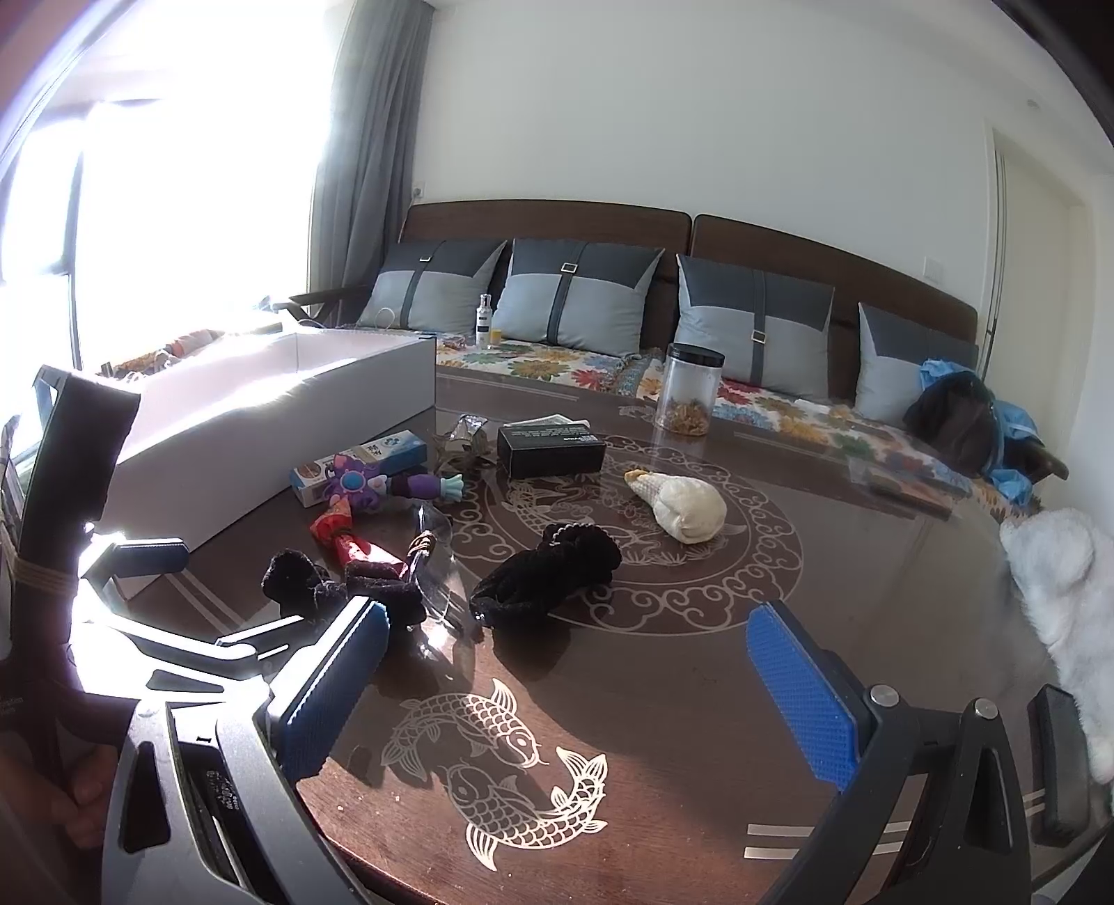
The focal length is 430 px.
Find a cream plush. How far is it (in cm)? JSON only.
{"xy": [682, 508], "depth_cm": 34.2}
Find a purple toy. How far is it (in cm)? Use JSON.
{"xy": [377, 484], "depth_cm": 34.3}
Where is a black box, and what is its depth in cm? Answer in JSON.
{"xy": [549, 449], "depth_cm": 42.4}
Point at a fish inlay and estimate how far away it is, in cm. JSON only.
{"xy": [505, 754], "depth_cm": 17.8}
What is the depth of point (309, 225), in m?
1.45
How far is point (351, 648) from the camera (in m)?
0.09
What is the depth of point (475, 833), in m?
0.14
